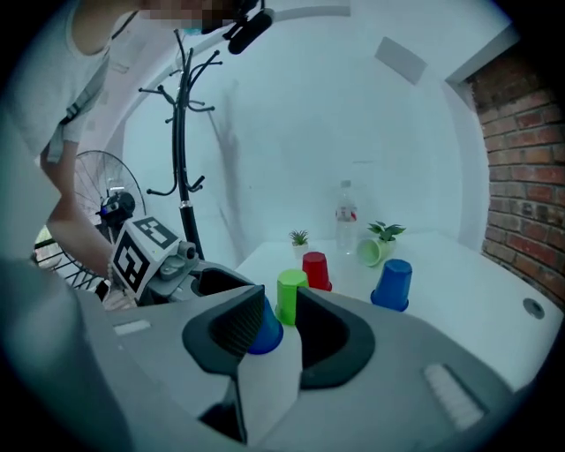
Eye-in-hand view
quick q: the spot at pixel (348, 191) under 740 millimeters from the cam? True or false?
true

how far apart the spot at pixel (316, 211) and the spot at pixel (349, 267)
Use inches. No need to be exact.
The spot at pixel (316, 211) and the spot at pixel (349, 267) sit about 10 inches from each other.

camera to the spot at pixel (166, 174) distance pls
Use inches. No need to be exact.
Seen from the camera, the spot at pixel (166, 174) lies at a depth of 27 inches.

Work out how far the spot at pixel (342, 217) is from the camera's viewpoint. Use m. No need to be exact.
Seen from the camera, the spot at pixel (342, 217) lies at a depth of 0.37 meters.

